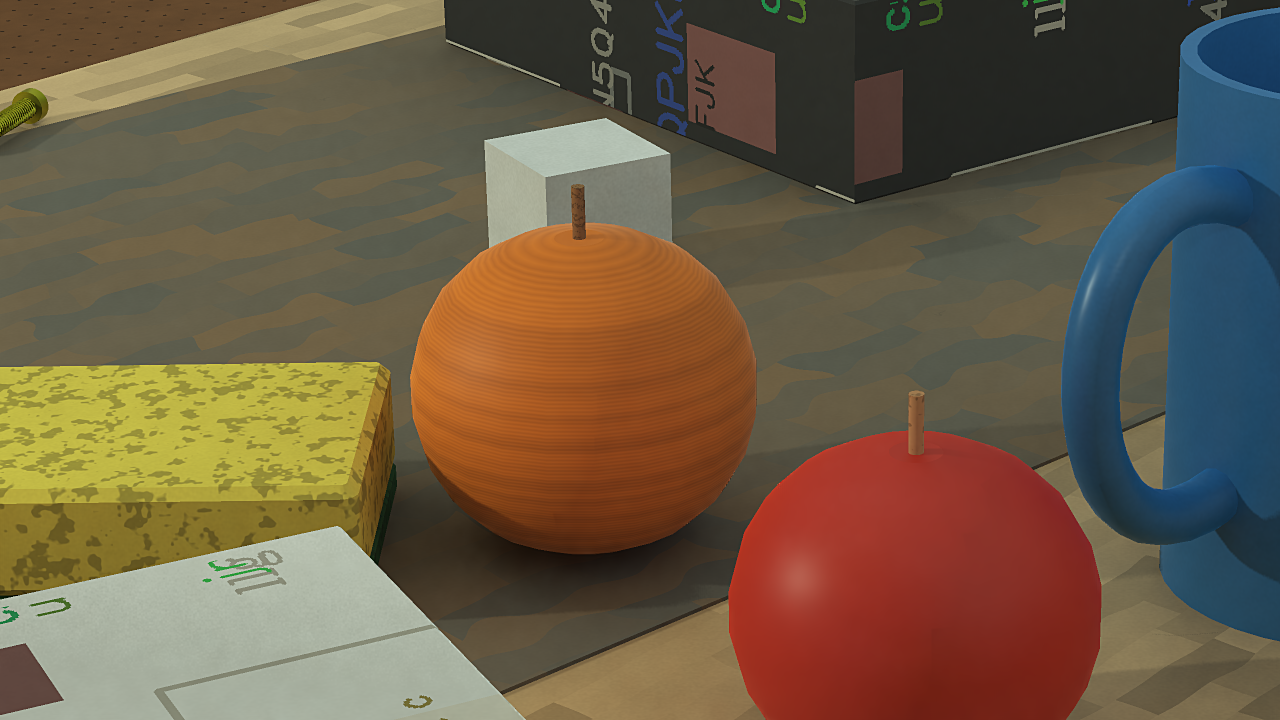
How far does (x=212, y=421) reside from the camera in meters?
0.590

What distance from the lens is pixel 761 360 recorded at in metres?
0.685

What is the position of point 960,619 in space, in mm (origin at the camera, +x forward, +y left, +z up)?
(480, -49, -40)

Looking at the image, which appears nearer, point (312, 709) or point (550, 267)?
point (312, 709)

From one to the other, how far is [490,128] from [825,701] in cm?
38.5

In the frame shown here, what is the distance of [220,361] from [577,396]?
156mm

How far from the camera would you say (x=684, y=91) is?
0.829 m

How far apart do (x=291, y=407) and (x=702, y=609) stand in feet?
0.293

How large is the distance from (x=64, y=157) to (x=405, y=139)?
9.1cm

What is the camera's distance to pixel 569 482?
0.565 m

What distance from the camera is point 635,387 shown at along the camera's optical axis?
1.842 feet

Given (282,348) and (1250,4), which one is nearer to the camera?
(282,348)

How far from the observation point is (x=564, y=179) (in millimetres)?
708

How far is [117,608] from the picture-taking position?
413 mm

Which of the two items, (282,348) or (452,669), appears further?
(282,348)

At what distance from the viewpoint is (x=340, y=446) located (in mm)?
578

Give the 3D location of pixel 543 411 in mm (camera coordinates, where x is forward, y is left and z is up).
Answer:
(561, 17, -9)
